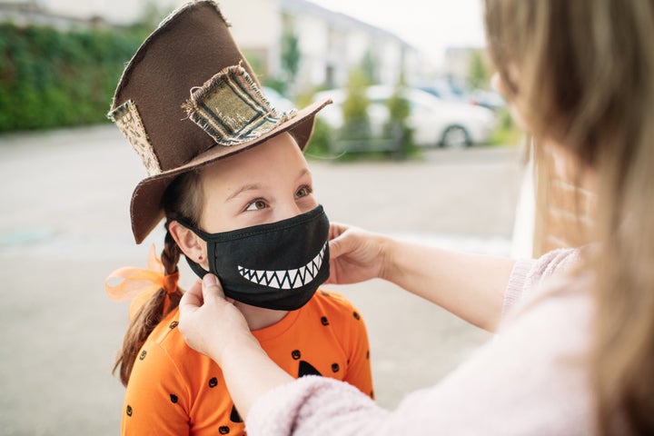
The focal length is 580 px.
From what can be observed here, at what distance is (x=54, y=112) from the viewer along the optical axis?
1750cm

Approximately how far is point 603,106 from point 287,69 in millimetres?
35626

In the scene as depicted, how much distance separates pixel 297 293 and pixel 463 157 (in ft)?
38.7

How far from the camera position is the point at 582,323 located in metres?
0.82

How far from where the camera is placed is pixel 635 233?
30.0 inches

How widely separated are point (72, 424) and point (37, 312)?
170 cm

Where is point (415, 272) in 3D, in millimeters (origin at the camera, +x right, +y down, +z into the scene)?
(284, 173, 1843)

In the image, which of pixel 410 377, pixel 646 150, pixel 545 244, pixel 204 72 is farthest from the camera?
pixel 410 377

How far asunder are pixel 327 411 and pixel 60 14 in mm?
25377

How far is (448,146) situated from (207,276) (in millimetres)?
13219

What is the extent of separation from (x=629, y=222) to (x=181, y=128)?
1102 millimetres

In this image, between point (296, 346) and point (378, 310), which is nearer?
point (296, 346)

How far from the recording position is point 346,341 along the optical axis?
1.80 metres

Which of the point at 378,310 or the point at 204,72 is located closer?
the point at 204,72

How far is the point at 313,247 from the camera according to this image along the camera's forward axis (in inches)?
63.3

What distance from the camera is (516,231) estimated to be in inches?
156

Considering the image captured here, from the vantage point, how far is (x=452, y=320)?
14.0ft

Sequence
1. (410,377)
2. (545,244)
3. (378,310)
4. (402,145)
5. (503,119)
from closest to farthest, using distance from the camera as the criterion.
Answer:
(545,244), (410,377), (378,310), (402,145), (503,119)

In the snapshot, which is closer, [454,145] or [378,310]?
[378,310]

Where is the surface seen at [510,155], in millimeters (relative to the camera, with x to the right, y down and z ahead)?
(347, -118, 1092)

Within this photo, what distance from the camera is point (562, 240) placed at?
2.71 meters

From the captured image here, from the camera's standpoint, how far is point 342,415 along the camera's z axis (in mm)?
1032

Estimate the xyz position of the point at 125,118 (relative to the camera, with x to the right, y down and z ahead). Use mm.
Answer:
(-544, -269, 1556)
